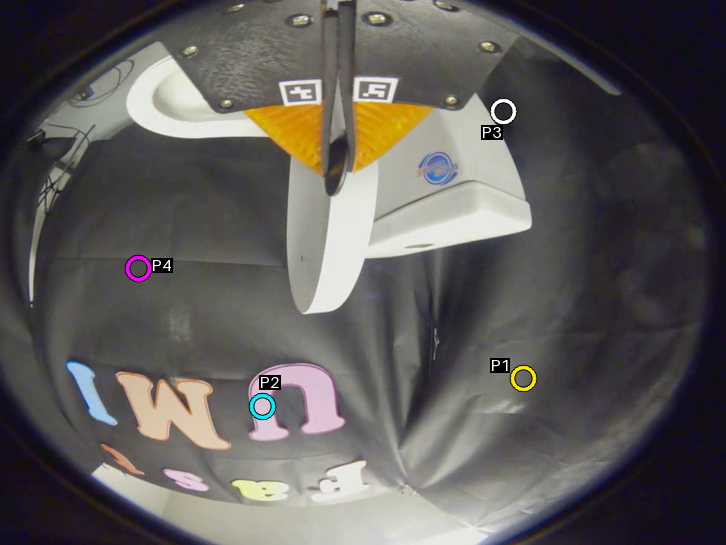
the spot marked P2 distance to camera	625 mm.
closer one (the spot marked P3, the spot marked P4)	The spot marked P3.
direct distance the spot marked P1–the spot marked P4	1062 mm.
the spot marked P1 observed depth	456 mm.
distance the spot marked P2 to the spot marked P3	1166 mm.
